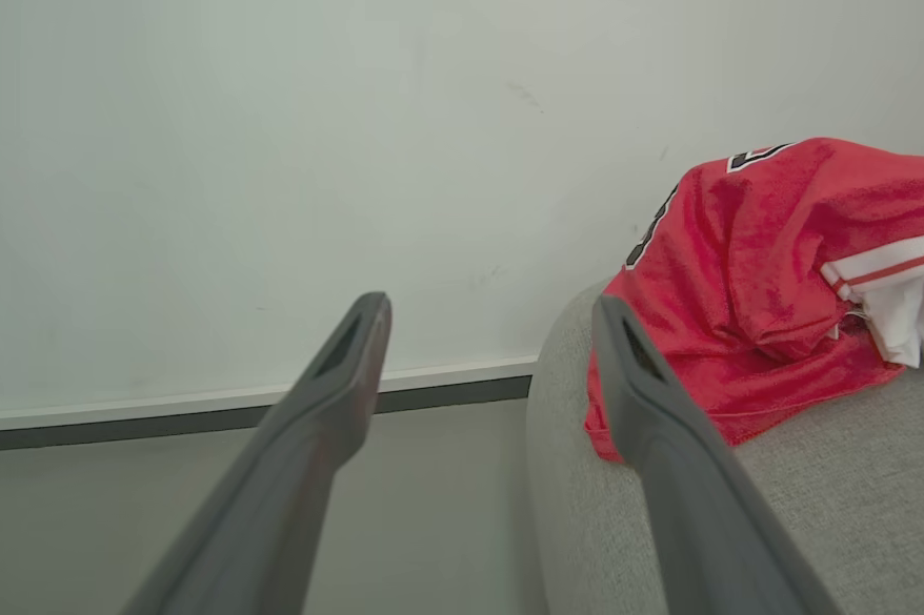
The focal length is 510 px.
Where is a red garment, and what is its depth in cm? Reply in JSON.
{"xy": [791, 222], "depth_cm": 22.4}
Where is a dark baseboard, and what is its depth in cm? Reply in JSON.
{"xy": [493, 390], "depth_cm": 73.2}
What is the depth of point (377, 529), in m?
0.590
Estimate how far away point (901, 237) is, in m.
0.213
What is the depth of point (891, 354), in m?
0.233
